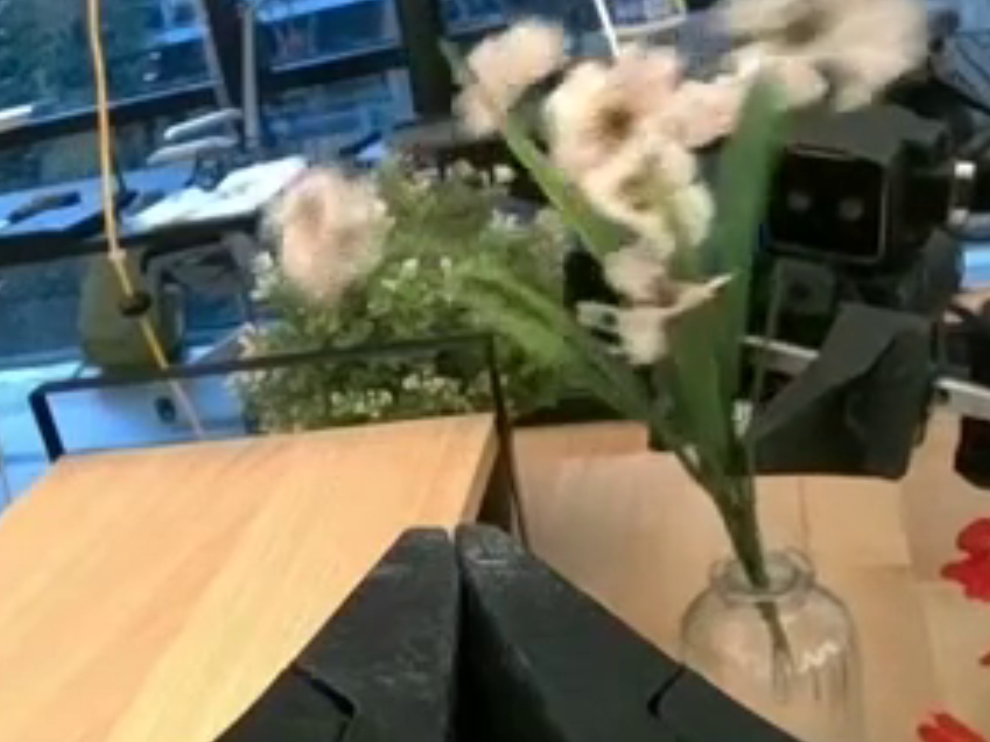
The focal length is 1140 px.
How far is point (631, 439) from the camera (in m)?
0.75
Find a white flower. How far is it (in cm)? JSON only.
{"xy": [327, 215], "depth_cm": 55.8}
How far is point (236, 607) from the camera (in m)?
0.36
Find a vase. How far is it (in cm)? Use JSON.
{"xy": [771, 642], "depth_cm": 39.8}
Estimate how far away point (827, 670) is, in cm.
40.1
